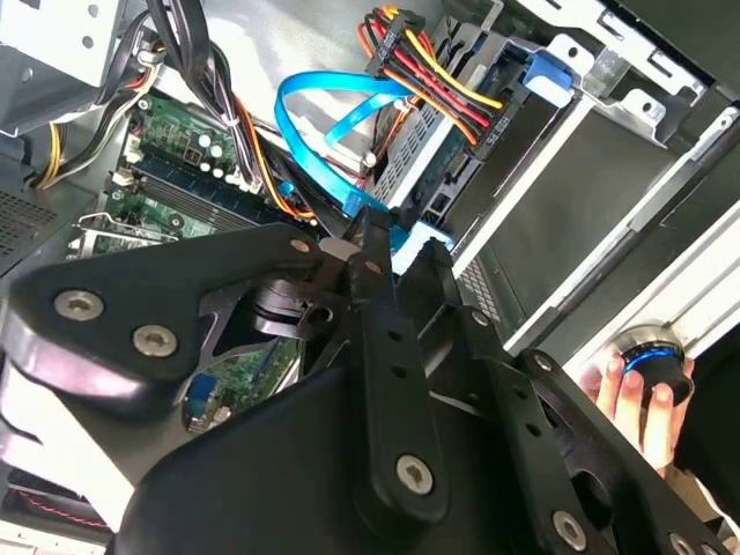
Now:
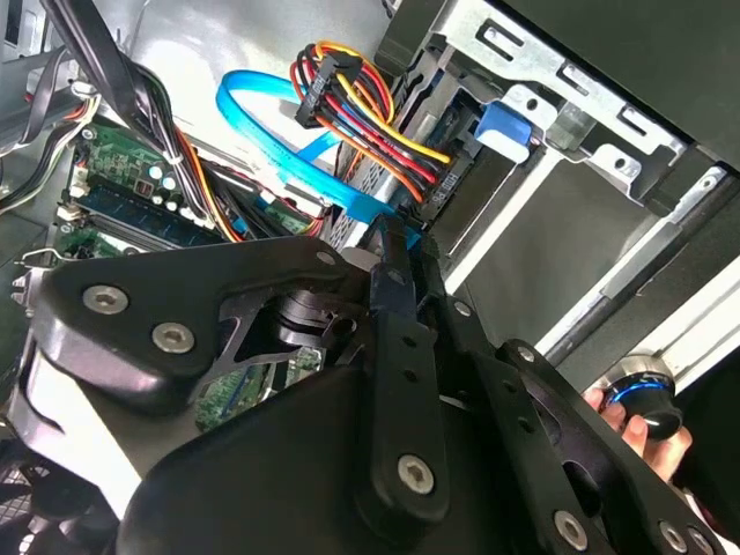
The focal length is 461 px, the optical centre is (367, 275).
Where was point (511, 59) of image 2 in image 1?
[559, 8]
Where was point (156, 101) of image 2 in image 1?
[219, 67]
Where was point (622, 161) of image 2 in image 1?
[649, 105]
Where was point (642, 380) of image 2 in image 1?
[652, 349]
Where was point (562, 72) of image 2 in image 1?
[602, 19]
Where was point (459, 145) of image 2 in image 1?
[510, 93]
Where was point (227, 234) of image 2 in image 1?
[273, 196]
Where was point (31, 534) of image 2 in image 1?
hidden
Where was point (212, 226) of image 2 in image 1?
[256, 190]
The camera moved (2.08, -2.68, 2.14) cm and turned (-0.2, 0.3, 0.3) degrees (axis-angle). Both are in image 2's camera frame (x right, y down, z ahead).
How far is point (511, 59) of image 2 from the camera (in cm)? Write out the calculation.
In image 1: (559, 8)
Lens distortion: small
Corrected for the turn = (559, 8) rotated by (0.2, -0.3, -0.3) degrees = (555, 5)
Shift in y = 5 − 59 = -54 px
Pixels from centre = 5 − 275 = -270 px
Depth = (focal length × move down − pixels from centre × move ahead) / shift = (461 × (-2.68) − (-270) × 2.14) / (-54) = (-1235.48 − (-577.8)) / (-54) = -657.68 / (-54) = 12.2 cm
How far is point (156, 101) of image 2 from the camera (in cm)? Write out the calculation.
In image 1: (219, 67)
Lens distortion: small
Corrected for the turn = (219, 67) rotated by (0.2, -0.3, -0.3) degrees = (215, 65)
Shift in x = 215 − 156 = 59 px
Pixels from centre = 215 − 367 = -152 px
Depth = (focal length × move right − pixels from centre × move ahead) / shift = (461 × 2.08 − (-152) × 2.14) / 59 = (958.88 − (-325.28)) / 59 = 1284.16 / 59 = 21.8 cm
